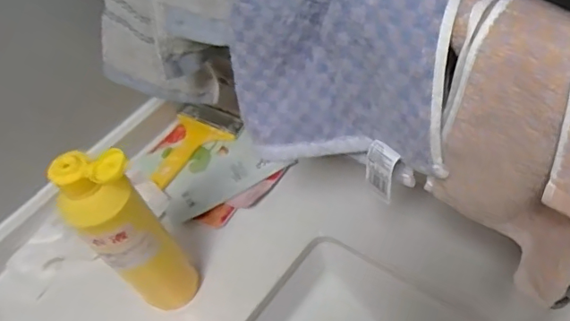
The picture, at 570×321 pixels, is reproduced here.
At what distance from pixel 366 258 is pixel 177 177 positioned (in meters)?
0.251

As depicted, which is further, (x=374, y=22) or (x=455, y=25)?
(x=374, y=22)

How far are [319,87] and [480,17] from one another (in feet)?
0.460

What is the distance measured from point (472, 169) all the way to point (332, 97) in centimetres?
11.8

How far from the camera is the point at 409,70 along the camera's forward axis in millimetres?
313

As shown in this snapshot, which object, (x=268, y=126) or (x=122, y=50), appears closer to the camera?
(x=268, y=126)

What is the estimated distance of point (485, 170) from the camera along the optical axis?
0.335m

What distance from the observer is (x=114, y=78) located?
54.5 centimetres

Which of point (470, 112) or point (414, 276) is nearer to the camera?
point (470, 112)

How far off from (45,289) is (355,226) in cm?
34.1

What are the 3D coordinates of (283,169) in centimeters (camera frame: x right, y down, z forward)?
(0.1, 1.0, 64.6)

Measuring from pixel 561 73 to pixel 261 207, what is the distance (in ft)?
1.389

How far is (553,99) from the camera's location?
0.862 ft

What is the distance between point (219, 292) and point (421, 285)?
0.238 metres

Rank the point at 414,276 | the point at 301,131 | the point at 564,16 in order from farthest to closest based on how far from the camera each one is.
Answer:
the point at 414,276 → the point at 301,131 → the point at 564,16

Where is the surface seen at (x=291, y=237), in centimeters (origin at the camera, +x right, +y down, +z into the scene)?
(1.1, 9.3, 64.0)

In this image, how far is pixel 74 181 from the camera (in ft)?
1.297

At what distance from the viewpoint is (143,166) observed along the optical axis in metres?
0.694

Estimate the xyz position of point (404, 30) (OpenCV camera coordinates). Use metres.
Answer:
(0.073, -0.079, 0.305)

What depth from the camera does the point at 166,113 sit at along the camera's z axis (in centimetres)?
71.1

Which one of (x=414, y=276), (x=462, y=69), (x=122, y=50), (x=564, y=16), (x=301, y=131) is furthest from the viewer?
(x=414, y=276)

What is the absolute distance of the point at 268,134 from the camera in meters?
0.422

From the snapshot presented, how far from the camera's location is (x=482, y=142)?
1.049ft
